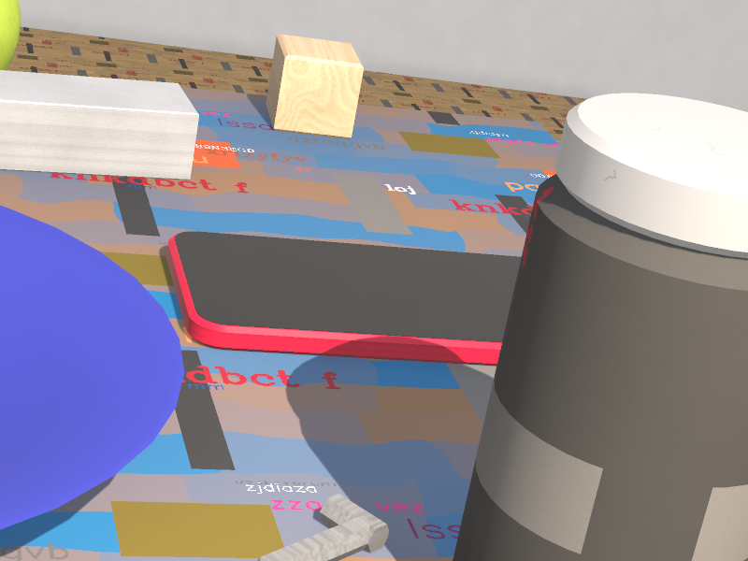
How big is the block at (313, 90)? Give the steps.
True size ≈ 4.3 cm
Endpoints: (308, 134), (320, 39)
Apparent size = √((320 − 308)² + (134 − 39)²) = 96 px
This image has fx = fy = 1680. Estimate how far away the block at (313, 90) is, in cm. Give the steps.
Depth = focal length × true size / apparent size = 1680 × 4.3 / 96 = 75.2 cm
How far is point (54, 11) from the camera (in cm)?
402.7
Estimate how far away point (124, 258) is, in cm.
55.7
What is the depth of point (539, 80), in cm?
429.1
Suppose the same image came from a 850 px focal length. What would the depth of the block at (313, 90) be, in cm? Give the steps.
Depth = focal length × true size / apparent size = 850 × 4.3 / 96 = 38.1 cm
